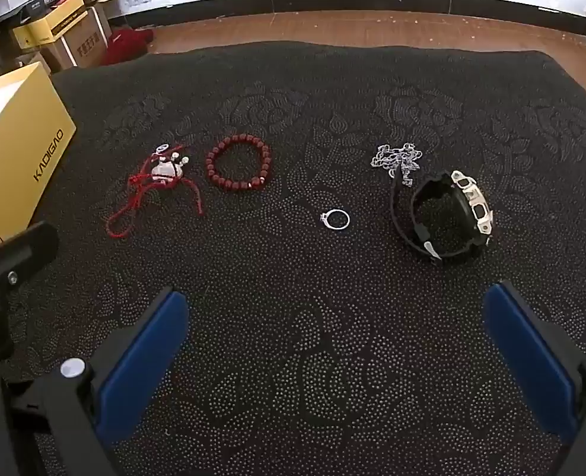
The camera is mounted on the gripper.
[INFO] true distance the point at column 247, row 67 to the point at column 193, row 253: 25.2 centimeters
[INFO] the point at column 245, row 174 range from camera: 31.5 centimeters
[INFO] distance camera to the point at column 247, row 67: 40.6 centimeters
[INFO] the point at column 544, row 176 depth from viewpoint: 26.9 centimeters
